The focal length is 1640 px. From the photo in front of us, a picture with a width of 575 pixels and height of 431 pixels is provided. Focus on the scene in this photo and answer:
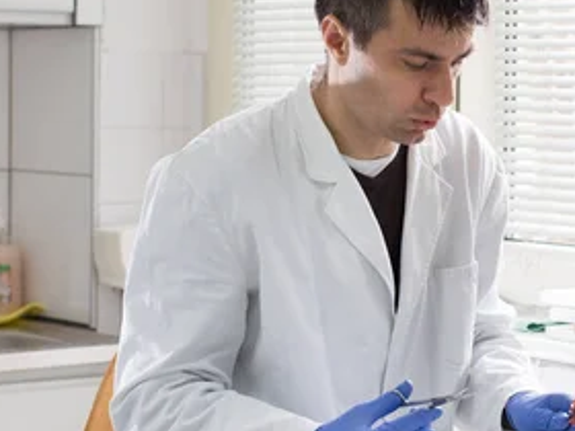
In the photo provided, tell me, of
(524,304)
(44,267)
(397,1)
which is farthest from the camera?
(44,267)

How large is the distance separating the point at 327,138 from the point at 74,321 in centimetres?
156

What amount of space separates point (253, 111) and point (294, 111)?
0.06 metres

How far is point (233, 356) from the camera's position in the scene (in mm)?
2126

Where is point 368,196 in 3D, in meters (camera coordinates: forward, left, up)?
(2.24, -0.11, 0.03)

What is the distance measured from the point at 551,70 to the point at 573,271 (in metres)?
0.36

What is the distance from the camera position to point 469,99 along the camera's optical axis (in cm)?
311

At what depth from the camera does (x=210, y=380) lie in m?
2.08

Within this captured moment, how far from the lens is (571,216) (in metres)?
2.97

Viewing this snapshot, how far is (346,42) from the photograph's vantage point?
212cm

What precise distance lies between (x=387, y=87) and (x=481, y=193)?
342 millimetres

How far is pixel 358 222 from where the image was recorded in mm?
2140

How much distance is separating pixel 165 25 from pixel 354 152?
5.04ft

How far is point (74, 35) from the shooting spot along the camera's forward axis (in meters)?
3.58

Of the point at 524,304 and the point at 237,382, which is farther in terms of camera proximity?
the point at 524,304

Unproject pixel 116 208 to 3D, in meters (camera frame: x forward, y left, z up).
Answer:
(3.56, 0.37, 0.02)

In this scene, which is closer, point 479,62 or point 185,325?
point 185,325

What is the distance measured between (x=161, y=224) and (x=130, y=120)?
1.51 meters

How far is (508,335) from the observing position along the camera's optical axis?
93.6 inches

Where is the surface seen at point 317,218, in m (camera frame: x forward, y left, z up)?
(2.15, -0.04, 0.00)

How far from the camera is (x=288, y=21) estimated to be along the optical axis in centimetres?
355

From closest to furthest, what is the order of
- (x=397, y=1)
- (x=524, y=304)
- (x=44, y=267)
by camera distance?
(x=397, y=1) < (x=524, y=304) < (x=44, y=267)

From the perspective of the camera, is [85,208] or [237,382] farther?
[85,208]
